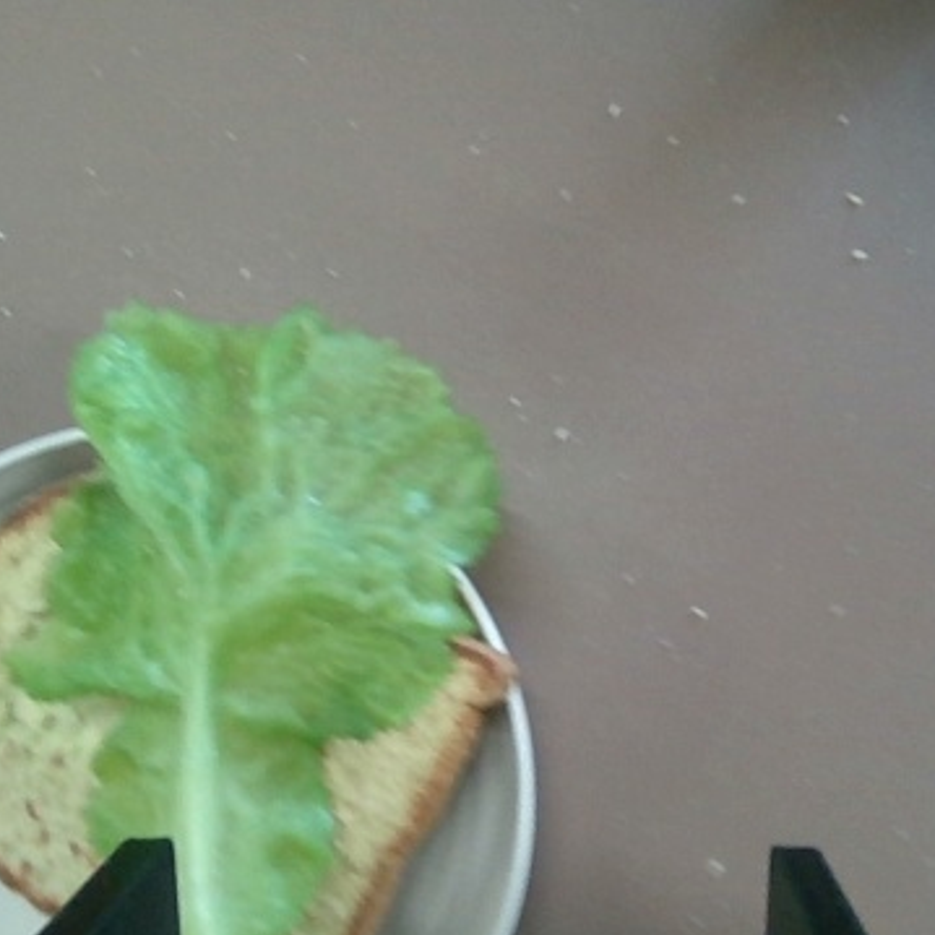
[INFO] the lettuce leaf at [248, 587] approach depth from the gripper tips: 83 mm
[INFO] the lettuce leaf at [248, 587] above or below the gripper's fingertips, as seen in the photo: above
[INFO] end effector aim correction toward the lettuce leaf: left 60 mm and up 30 mm
